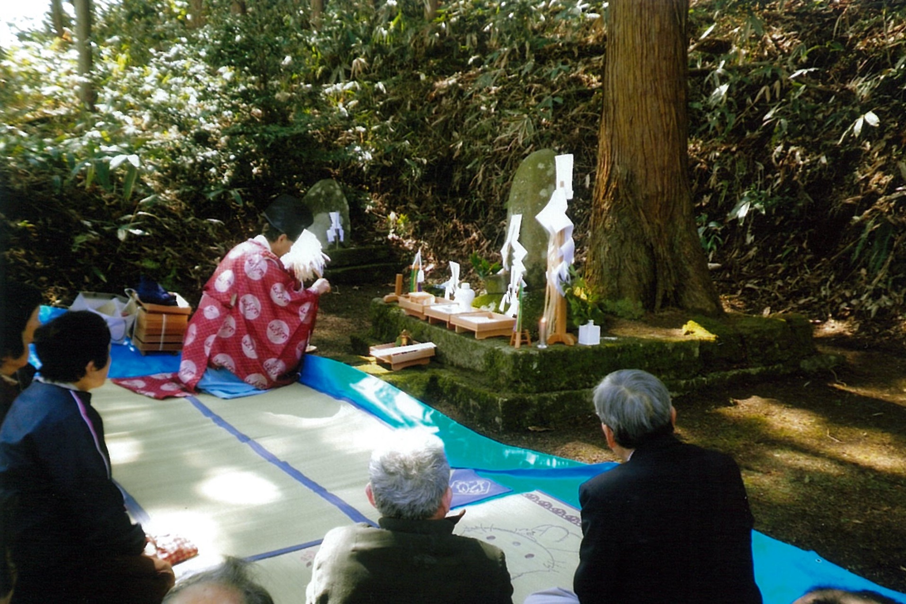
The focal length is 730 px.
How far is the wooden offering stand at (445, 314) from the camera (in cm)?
531.6
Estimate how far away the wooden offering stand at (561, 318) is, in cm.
476.6
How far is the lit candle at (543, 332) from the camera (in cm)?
464.5
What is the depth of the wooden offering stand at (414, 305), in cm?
562.1
